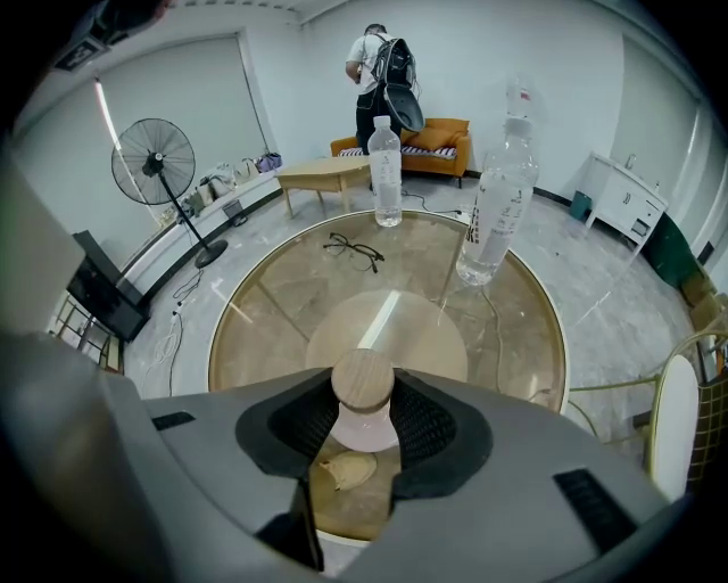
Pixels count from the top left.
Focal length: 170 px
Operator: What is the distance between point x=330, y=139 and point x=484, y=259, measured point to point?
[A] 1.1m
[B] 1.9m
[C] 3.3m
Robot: [C] 3.3m
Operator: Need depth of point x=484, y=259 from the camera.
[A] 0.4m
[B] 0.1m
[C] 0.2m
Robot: [C] 0.2m
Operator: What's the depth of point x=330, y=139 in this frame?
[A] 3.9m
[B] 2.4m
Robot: [B] 2.4m
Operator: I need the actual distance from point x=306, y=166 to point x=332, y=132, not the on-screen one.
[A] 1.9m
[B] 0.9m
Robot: [A] 1.9m
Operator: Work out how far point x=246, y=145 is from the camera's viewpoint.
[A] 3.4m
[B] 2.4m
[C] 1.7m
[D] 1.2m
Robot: [C] 1.7m
